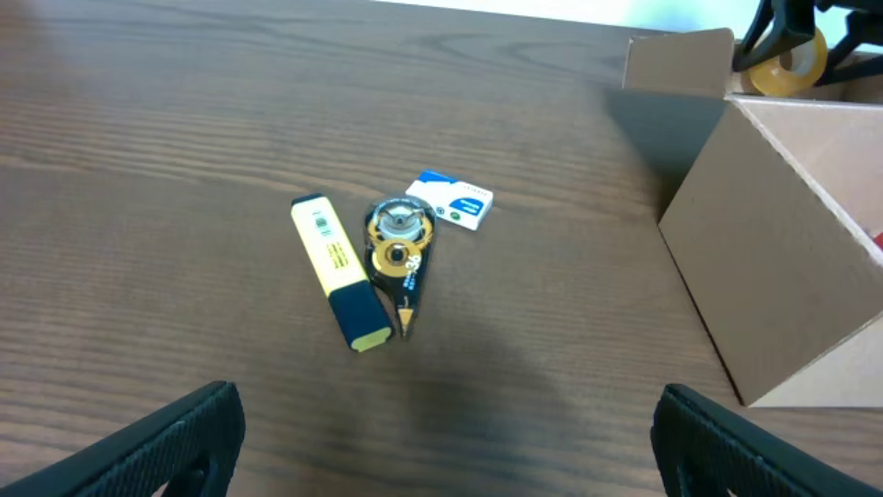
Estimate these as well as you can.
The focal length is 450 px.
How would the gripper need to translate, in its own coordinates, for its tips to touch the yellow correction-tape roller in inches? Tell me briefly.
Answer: It's 9.4 inches right, 2.1 inches up and 9.7 inches forward.
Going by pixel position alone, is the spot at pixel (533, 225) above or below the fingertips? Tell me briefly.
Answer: The spot at pixel (533, 225) appears above the fingertips in the 2D image.
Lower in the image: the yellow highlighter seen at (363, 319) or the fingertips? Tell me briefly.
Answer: In the image, the fingertips appear lower than the yellow highlighter seen at (363, 319).
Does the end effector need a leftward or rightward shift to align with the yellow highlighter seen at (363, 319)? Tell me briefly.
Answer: That's left.
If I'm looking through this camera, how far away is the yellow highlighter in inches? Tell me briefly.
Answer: It's roughly 9.3 inches from the lens.
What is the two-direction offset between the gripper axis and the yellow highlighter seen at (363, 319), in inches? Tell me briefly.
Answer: Go 1.6 inches left and 2.5 inches down.
